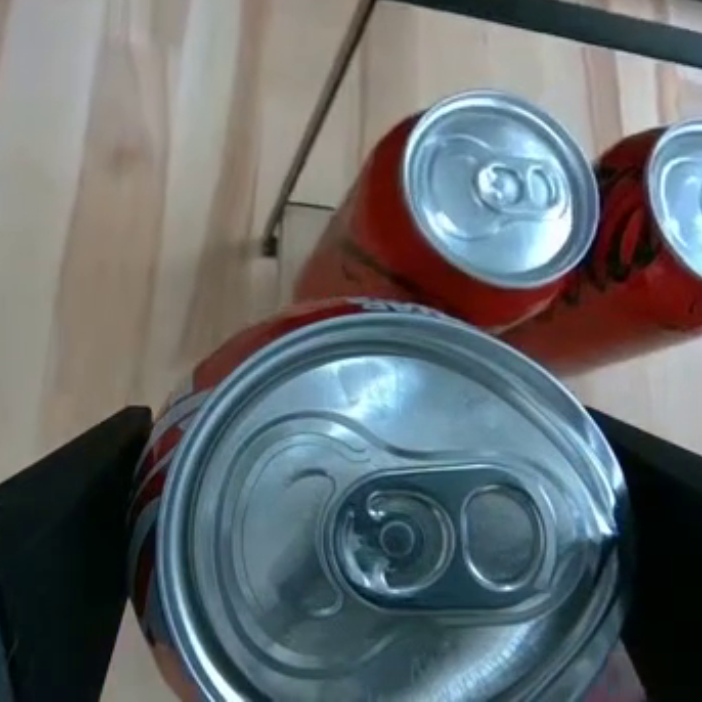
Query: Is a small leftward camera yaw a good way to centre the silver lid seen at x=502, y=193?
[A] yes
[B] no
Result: B
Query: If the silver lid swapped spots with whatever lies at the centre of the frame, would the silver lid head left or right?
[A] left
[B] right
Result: A
